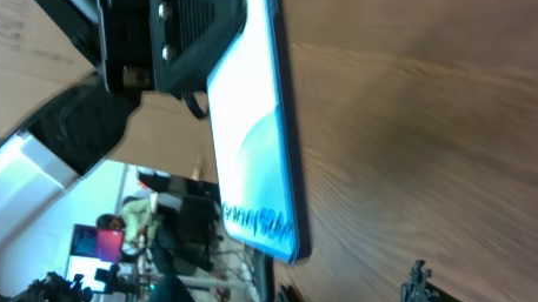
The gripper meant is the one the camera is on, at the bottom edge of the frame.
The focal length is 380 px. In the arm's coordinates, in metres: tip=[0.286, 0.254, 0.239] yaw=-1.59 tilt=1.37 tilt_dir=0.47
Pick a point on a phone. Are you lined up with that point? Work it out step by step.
Phone: pixel (250, 84)
Spot straight below the gripper: right of the picture
Gap right in the picture ≈ -0.006 m
Gap up in the picture ≈ 0.083 m
Picture right, in the arm's axes = (cos(yaw), sin(yaw)) = (cos(-1.59), sin(-1.59)) = (-0.019, -1.000)
Picture up, in the arm's axes = (-sin(yaw), cos(yaw)) = (1.000, -0.019)
Move = gap right * picture right + gap up * picture up = -0.006 * (-0.019, -1.000) + 0.083 * (1.000, -0.019) = (0.083, 0.004) m
Goal = tip + move = (0.286, 0.254) + (0.083, 0.004) = (0.369, 0.258) m
Length of the move = sqrt(0.083^2 + 0.004^2) = 0.083 m
Lined up (within 0.02 m)? 0.083 >= 0.02, so no
